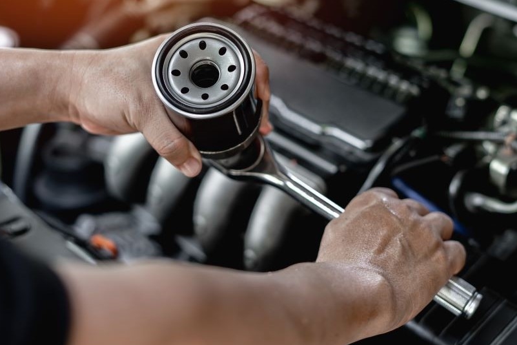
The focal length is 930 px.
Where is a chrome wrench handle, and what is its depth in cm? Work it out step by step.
Location: (329, 210)
Edges: (209, 161), (476, 307)
Apparent span = √((476 - 209)² + (307 - 161)²) = 304 px
Real span ≈ 25.0 cm
Depth = focal length × real span / apparent span = 930 × 25.0 / 304 = 76.5 cm
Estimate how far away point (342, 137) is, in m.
0.884
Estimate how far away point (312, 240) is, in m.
0.868
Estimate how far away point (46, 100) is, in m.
0.779
